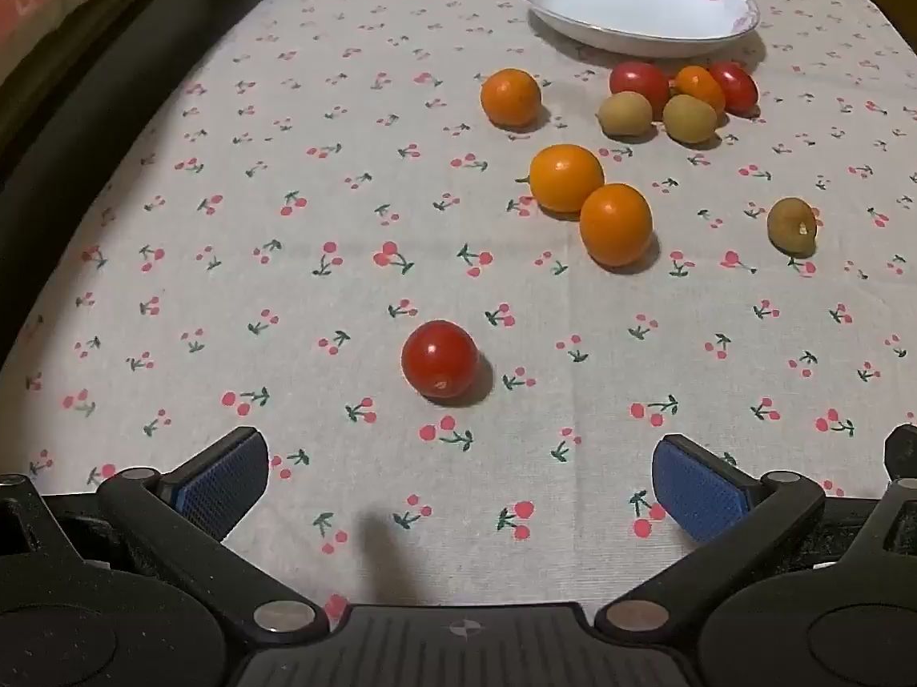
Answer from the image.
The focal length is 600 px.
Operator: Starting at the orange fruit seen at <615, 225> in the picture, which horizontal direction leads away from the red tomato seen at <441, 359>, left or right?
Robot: right
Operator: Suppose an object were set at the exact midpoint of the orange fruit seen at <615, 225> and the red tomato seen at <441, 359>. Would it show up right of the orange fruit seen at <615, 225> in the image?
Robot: no
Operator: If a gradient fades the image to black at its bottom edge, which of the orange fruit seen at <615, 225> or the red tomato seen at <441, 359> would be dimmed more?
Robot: the red tomato
